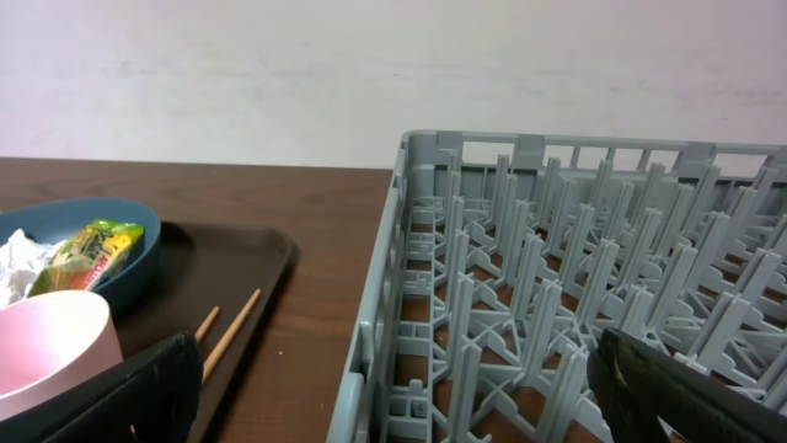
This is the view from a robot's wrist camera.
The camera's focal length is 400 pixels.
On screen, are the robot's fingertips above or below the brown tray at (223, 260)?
Below.
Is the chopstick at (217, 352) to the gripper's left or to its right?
Left.
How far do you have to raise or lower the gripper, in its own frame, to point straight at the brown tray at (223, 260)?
Down by 13.6 cm.
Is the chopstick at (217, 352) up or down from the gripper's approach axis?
Down.
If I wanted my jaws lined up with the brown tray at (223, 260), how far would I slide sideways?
Left by 17.3 cm.
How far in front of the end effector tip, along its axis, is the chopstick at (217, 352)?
15.8 cm.
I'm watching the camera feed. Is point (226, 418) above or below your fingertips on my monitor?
Below.
